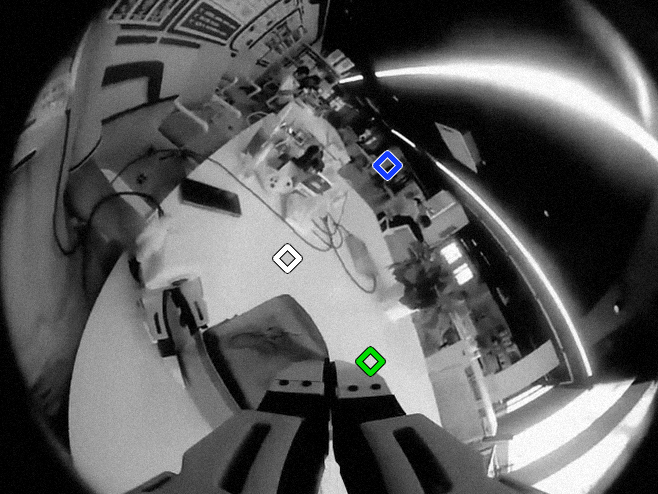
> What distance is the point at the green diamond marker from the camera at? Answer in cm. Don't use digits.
fifty-eight centimetres
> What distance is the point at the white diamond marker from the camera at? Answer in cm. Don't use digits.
fifty-seven centimetres
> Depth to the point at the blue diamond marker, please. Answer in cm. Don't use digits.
five hundred seventy-one centimetres
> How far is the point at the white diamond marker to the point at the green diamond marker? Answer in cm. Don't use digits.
thirty-nine centimetres
